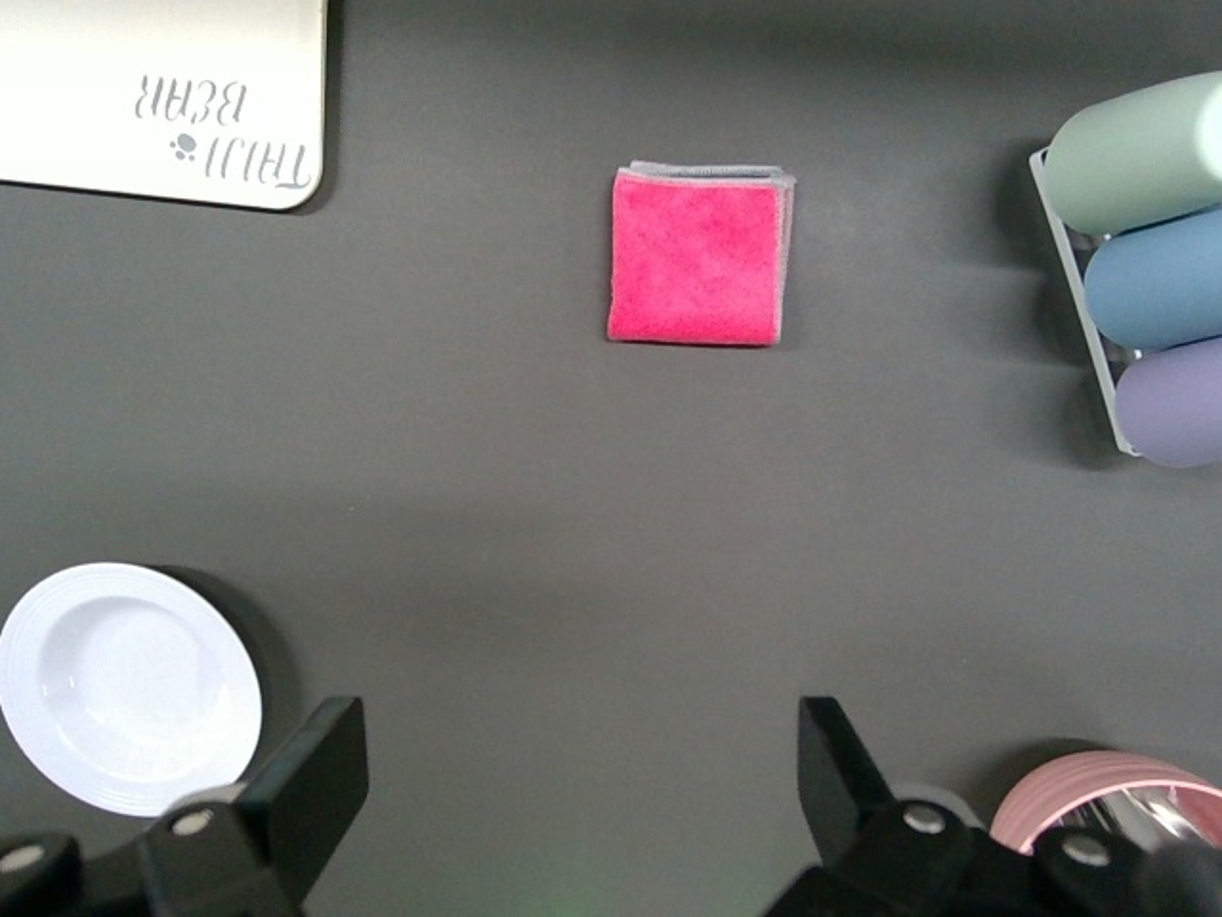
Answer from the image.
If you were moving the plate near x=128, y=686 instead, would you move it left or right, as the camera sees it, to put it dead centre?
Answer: Right.
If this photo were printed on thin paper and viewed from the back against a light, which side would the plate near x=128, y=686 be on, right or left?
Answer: Right.
